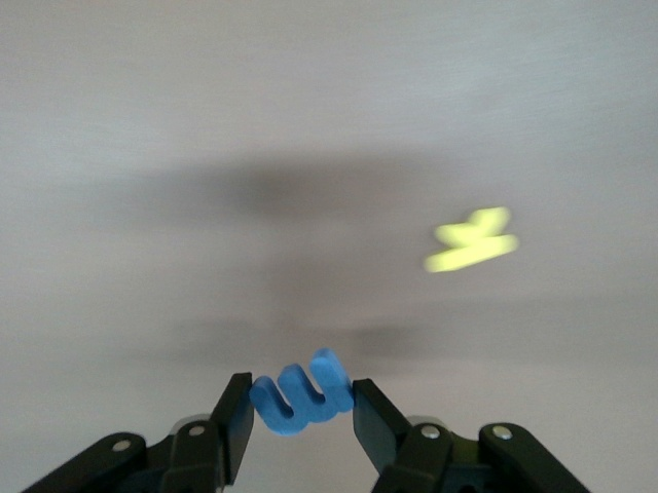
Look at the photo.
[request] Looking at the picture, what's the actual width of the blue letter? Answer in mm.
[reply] 23 mm
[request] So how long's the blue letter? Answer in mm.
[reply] 34 mm
